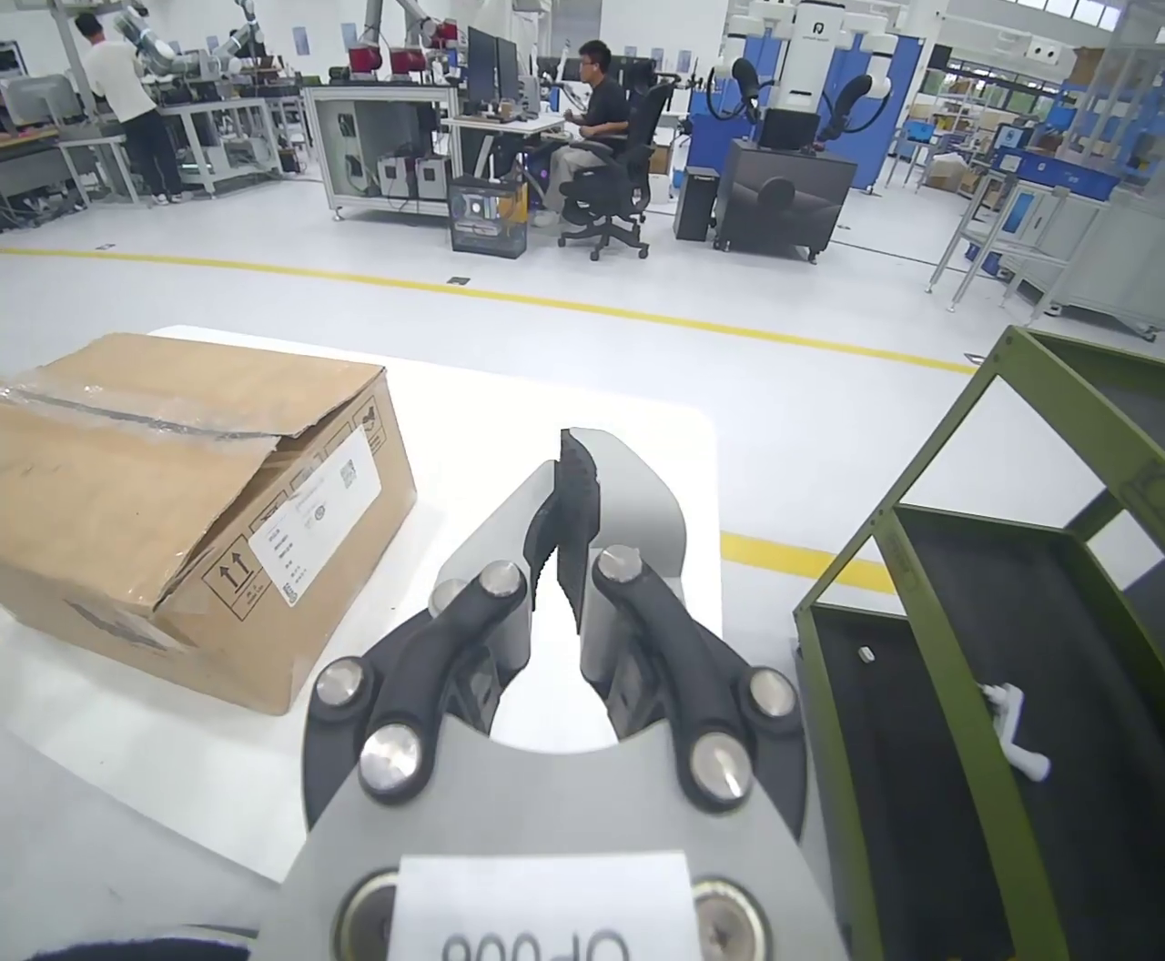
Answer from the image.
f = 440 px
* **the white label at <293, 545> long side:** 12 cm
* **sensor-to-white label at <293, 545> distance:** 31 cm
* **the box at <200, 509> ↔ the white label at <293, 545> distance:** 7 cm
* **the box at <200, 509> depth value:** 25 cm
